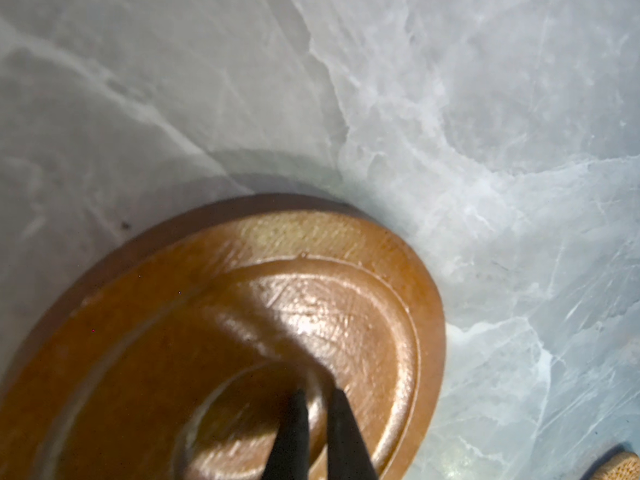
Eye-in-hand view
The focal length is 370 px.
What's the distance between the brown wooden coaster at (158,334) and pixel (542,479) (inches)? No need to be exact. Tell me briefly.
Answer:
From the brown wooden coaster at (158,334) to pixel (542,479) it is 9 inches.
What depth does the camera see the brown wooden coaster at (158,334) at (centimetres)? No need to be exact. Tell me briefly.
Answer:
From the viewpoint of this photo, the brown wooden coaster at (158,334) is 7 centimetres away.
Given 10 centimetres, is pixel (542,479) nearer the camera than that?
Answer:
No
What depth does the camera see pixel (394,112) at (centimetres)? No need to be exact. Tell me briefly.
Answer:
Pixel (394,112) appears at a camera distance of 9 centimetres.
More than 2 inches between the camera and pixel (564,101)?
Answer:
Yes
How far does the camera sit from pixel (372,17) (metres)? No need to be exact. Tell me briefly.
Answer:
Pixel (372,17) lies at roughly 0.08 metres from the camera.
